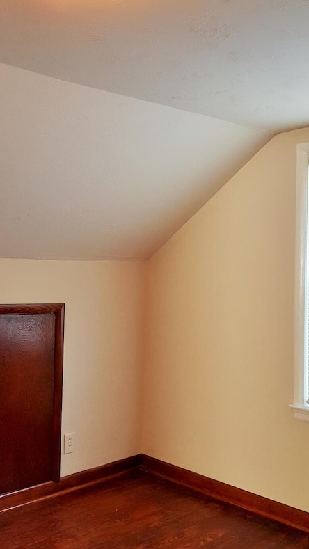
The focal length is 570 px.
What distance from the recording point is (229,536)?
301cm

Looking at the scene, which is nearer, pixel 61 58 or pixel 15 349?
pixel 61 58

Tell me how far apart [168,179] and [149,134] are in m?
0.45

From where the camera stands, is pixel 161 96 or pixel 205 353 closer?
pixel 161 96

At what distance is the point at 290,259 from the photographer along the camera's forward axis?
322 centimetres

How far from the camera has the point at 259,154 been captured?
3.38 m

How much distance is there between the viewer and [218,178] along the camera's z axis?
3.48 m

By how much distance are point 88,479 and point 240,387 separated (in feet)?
3.90

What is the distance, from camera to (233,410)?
138 inches

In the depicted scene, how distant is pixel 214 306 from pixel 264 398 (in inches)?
25.9

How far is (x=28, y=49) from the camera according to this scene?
6.89 ft

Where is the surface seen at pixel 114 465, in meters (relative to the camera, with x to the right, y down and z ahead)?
(-0.27, 1.31, 3.89)

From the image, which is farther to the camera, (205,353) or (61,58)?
(205,353)

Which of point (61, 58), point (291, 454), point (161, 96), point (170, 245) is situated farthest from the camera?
point (170, 245)

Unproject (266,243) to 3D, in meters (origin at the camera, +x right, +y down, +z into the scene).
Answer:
(0.66, -0.18, 3.34)

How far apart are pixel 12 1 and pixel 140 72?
70cm

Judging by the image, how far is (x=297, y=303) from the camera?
3171 millimetres

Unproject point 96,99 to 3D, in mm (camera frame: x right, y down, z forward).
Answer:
(-260, -786, 2568)

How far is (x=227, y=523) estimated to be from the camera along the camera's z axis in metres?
3.17

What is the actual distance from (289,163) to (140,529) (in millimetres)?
2192

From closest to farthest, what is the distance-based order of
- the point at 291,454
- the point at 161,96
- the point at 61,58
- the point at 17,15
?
1. the point at 17,15
2. the point at 61,58
3. the point at 161,96
4. the point at 291,454

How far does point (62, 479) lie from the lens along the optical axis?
3578mm

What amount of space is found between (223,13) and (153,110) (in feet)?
3.29
